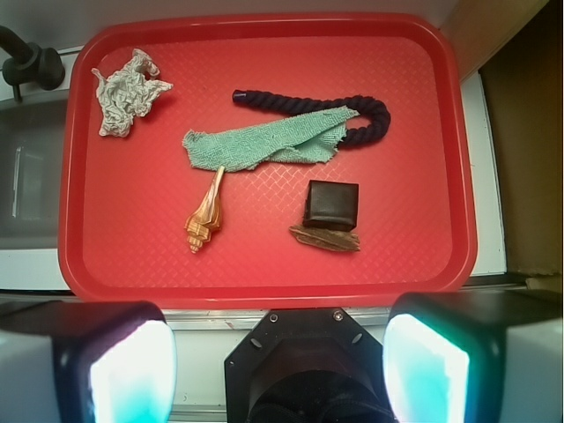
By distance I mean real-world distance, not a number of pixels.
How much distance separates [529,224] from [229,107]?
0.321 metres

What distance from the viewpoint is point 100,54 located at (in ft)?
1.020

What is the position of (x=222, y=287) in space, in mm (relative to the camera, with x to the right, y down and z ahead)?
(-45, 71, 288)

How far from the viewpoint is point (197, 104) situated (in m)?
0.305

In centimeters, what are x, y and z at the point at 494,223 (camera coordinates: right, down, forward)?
(23.6, 0.8, 28.8)

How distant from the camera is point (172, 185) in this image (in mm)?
298

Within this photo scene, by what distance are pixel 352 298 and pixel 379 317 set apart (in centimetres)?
3.7

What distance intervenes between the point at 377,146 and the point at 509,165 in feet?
0.453

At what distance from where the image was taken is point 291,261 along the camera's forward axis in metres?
0.288

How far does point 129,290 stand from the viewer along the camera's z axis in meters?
0.288

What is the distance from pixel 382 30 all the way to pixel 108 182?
13.24 inches

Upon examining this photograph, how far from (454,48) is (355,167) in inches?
6.98

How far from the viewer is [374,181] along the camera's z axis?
0.293 meters

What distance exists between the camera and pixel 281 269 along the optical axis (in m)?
0.288

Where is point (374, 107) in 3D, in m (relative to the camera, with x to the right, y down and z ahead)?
(0.107, -0.109, 0.290)

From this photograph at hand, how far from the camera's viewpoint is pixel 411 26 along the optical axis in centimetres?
29.6

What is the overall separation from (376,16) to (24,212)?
44.0 centimetres

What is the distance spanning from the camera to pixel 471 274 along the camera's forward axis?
0.933 ft
